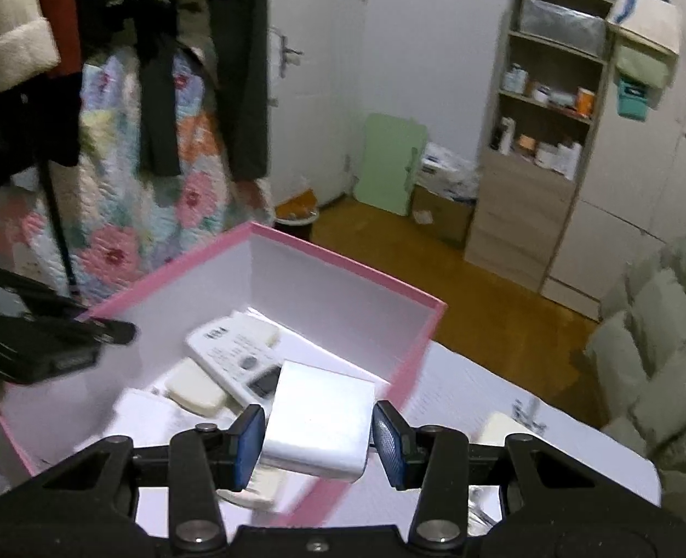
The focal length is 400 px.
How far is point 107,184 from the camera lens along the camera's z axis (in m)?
0.743

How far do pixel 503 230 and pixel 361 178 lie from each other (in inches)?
38.51

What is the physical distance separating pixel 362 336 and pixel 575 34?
177.5cm

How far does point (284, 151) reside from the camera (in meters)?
1.864

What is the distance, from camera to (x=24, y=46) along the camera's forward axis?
12.75 inches

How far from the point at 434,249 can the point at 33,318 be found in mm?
2049

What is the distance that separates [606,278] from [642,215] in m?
0.362

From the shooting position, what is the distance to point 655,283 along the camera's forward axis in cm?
79.0

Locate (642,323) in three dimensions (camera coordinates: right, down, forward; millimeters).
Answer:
(700, 81, 759)

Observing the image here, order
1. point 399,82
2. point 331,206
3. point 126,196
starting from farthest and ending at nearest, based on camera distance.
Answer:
1. point 331,206
2. point 399,82
3. point 126,196

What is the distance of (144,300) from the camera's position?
0.966 ft

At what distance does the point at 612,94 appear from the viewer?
1315 millimetres

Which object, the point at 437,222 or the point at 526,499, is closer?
the point at 526,499

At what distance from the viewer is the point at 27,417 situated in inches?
8.19

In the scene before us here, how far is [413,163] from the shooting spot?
2.280m

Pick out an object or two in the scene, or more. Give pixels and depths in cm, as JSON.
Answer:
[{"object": "block", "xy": [322, 423], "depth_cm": 12.4}]

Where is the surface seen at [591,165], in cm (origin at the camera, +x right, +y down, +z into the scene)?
(109.2, -52.0, 151.0)
